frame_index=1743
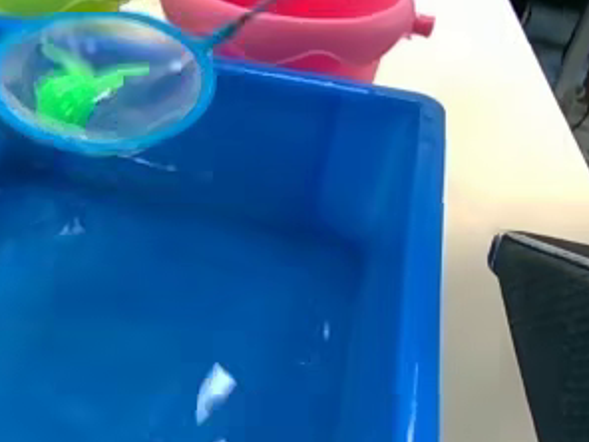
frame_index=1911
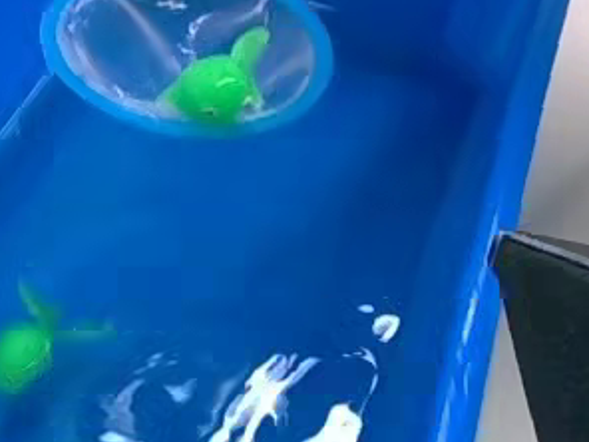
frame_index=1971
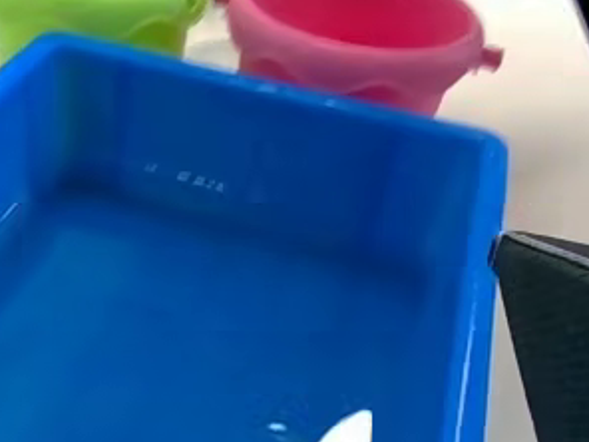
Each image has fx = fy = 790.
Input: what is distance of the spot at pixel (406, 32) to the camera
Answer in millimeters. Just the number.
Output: 410
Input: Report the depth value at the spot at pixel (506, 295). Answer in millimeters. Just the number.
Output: 101
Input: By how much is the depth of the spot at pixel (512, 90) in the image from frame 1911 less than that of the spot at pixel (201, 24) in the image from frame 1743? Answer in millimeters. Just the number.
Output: 81
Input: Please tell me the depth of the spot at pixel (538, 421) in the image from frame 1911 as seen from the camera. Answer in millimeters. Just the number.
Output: 92
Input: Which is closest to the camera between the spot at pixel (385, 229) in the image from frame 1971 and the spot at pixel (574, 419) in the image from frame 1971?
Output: spot at pixel (574, 419) in the image from frame 1971
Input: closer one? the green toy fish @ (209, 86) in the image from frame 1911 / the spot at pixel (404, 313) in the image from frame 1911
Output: green toy fish @ (209, 86) in the image from frame 1911
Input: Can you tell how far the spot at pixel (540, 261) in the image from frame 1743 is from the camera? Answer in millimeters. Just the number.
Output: 92
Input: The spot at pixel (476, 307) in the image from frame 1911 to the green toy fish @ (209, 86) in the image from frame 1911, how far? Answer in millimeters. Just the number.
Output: 90
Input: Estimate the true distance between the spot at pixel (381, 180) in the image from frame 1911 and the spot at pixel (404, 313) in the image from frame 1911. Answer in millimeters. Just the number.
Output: 60
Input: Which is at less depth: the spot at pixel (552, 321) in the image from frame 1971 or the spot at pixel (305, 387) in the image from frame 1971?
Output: spot at pixel (552, 321) in the image from frame 1971
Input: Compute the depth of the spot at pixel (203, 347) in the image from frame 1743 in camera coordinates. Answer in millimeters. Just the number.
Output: 266
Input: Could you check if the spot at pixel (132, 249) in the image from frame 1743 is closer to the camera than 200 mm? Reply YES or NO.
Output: NO
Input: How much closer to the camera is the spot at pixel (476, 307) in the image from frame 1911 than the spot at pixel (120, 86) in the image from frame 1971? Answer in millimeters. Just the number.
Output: 133
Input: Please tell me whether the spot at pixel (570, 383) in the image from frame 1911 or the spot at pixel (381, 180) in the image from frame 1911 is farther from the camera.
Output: spot at pixel (381, 180) in the image from frame 1911
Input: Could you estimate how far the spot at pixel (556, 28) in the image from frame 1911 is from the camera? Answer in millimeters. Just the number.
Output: 270
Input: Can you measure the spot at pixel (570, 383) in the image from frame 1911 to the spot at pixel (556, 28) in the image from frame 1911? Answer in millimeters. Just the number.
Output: 208
